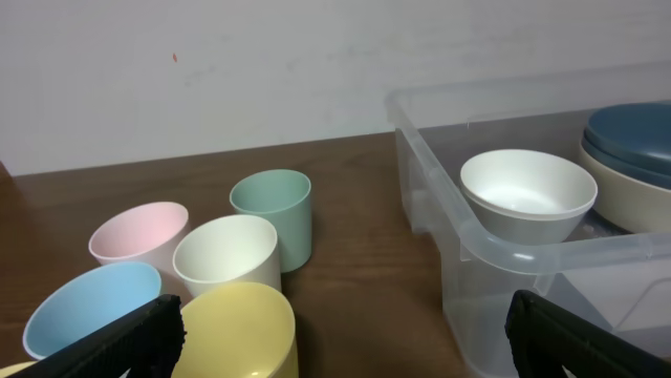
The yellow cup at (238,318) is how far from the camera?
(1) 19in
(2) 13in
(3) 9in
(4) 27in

3

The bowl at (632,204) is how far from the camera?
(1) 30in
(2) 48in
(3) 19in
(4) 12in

4

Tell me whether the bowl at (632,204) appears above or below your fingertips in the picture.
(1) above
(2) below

1

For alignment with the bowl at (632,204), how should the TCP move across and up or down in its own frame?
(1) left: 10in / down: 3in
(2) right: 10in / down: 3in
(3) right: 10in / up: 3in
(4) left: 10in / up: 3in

2

